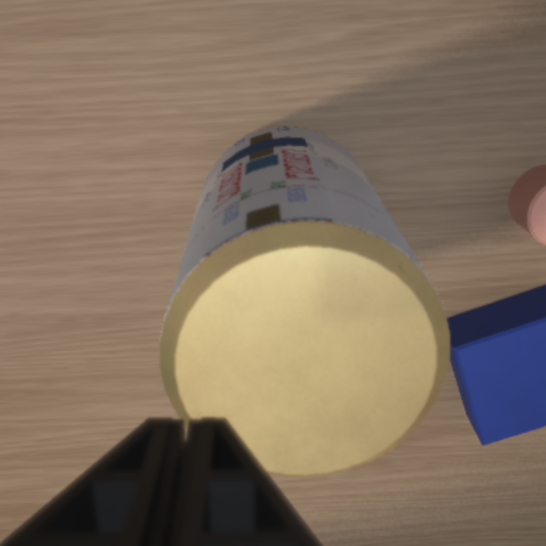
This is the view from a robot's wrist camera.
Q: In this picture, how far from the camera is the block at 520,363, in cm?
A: 25.6
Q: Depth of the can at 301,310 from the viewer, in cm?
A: 14.0
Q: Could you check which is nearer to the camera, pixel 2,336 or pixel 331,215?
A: pixel 331,215
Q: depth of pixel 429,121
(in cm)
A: 24.8
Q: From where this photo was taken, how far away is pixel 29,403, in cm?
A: 28.9
